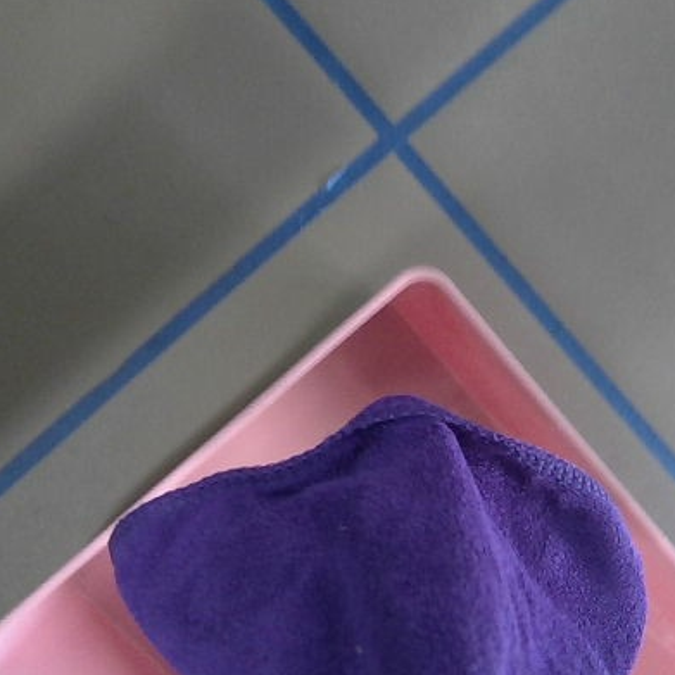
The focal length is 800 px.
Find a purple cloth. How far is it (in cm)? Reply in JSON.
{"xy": [404, 644], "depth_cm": 16.4}
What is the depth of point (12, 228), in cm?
37.5
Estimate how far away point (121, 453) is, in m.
0.387
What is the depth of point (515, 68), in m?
0.392
